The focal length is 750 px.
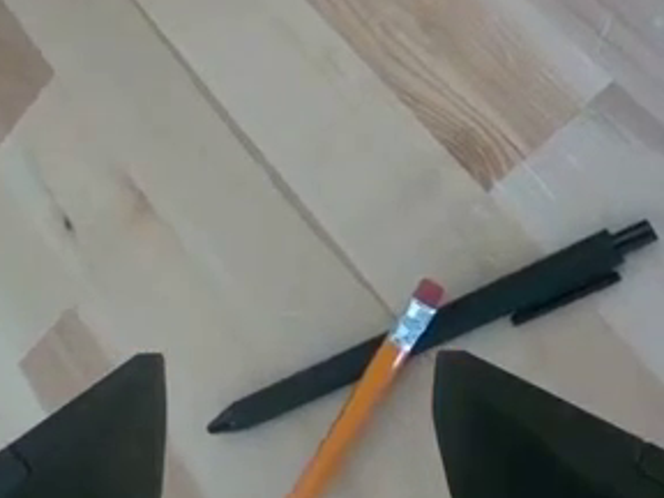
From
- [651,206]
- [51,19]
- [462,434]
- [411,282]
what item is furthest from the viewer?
[51,19]

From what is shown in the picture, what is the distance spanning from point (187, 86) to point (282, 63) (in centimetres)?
3.7

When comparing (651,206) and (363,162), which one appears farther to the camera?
(363,162)

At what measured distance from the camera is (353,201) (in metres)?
0.234

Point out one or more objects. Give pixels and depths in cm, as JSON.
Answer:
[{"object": "black pen", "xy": [434, 328], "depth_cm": 21.7}, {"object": "pencil", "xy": [330, 441], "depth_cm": 22.4}]

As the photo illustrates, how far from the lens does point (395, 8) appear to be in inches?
9.07

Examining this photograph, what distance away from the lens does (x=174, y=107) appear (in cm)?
25.9

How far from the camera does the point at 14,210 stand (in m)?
0.286

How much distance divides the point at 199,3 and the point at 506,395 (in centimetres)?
20.4

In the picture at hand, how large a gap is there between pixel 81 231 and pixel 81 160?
0.089ft

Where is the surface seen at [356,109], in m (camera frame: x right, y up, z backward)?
(0.007, 0.043, -0.235)

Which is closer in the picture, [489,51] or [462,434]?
[462,434]

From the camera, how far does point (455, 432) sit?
3.92 inches

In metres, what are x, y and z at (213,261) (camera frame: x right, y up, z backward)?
(-0.041, -0.004, -0.252)

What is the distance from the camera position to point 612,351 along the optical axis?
20.8 cm

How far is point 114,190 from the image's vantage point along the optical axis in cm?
26.8

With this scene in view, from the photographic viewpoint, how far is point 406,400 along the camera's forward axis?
0.227 metres

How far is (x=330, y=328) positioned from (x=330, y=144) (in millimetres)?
58
